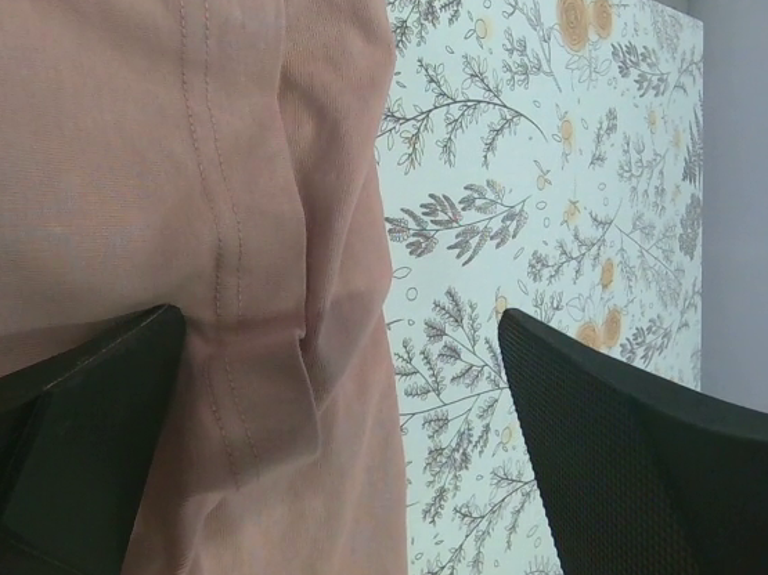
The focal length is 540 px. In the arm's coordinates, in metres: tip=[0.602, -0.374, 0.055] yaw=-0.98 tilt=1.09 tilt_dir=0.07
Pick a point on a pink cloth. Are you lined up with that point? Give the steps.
Pink cloth: pixel (147, 94)
Going straight down, the gripper lands at: (298, 313)
Gap right in the picture ~ -0.044 m
Gap up in the picture ~ 0.058 m
Picture right, in the arm's axes = (cos(yaw), sin(yaw)) = (cos(-0.98), sin(-0.98)) = (0.557, -0.830)
Picture up, in the arm's axes = (-sin(yaw), cos(yaw)) = (0.830, 0.557)
Move = gap right * picture right + gap up * picture up = -0.044 * (0.557, -0.830) + 0.058 * (0.830, 0.557) = (0.024, 0.069) m
Target = tip + move = (0.602, -0.374) + (0.024, 0.069) = (0.626, -0.305) m
Distance to move = sqrt(0.024**2 + 0.069**2) = 0.073 m
Lined up (within 0.02 m)? 0.073 >= 0.02, so no
